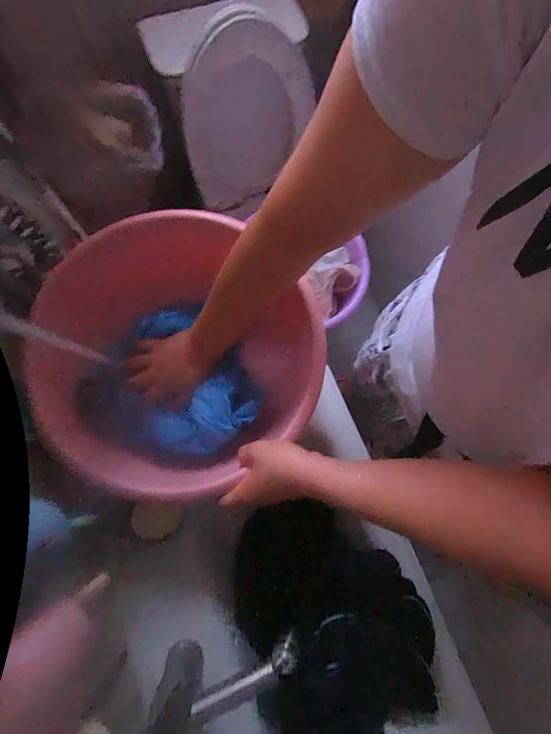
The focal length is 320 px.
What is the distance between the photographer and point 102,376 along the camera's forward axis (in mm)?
435

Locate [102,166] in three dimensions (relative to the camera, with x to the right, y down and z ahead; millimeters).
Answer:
(-396, -460, 738)

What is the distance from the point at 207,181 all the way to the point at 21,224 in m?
0.60

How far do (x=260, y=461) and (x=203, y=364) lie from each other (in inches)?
7.23

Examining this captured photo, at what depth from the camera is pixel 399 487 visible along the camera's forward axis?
28.2 cm

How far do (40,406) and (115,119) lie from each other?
0.64m

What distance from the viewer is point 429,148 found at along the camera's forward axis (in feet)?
0.61

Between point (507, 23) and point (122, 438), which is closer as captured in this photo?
point (507, 23)

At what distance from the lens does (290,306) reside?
45.7 centimetres

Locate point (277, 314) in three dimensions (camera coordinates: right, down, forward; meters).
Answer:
(0.004, -0.075, 0.461)

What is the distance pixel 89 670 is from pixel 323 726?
31.4 cm

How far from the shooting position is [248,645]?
433 millimetres

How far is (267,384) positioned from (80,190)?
2.265 feet

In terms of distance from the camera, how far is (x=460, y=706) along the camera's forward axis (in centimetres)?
41.5

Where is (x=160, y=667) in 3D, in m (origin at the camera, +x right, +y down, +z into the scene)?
(-0.144, 0.377, 0.403)

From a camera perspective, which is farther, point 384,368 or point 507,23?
point 384,368

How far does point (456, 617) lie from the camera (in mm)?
415

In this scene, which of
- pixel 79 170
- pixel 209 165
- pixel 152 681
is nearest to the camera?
pixel 152 681

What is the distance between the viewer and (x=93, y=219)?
83.0 centimetres

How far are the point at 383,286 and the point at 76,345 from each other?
653mm

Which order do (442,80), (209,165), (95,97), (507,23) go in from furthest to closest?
(209,165)
(95,97)
(442,80)
(507,23)

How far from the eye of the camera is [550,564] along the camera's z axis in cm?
20.7

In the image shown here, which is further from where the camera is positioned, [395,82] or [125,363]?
[125,363]
